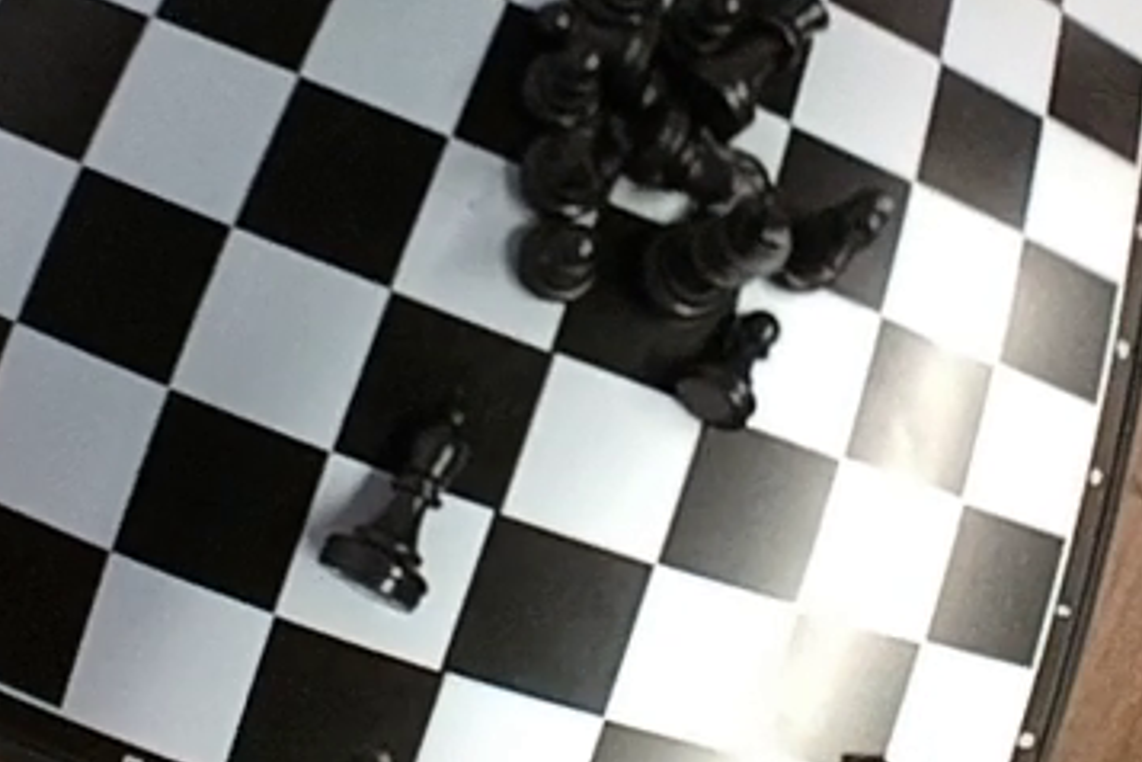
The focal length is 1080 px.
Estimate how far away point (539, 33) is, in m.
0.210
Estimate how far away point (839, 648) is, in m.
0.207
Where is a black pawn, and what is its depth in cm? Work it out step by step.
Pixel: (718, 392)
Edges: (697, 419), (778, 328)
Size in pixels = sqrt((778 - 697)^2 + (419 - 328)^2) = 122 px
True size ≈ 2.4 cm
Distance = focal length * true size / size in pixels = 1080 * 2.4 / 122 = 21.2 cm
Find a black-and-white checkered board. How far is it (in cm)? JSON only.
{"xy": [183, 257], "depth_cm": 18.6}
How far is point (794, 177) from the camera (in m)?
0.222
